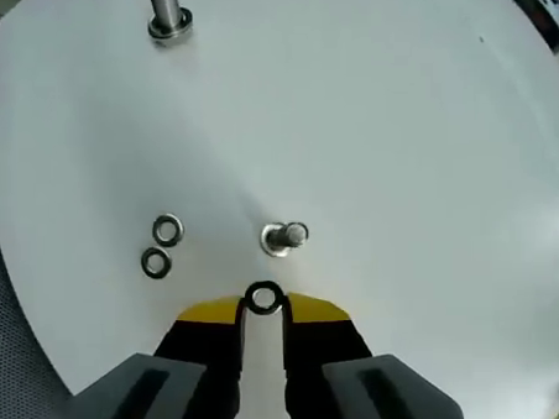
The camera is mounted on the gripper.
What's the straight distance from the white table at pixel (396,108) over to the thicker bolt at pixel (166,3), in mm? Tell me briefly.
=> Just about 183 millimetres.
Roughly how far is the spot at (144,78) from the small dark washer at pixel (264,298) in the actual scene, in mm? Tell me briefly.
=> Estimated: 165 millimetres.
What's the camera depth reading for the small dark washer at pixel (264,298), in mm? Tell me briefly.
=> That's 127 millimetres.
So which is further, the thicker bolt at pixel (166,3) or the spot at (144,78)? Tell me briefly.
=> The spot at (144,78) is further away.
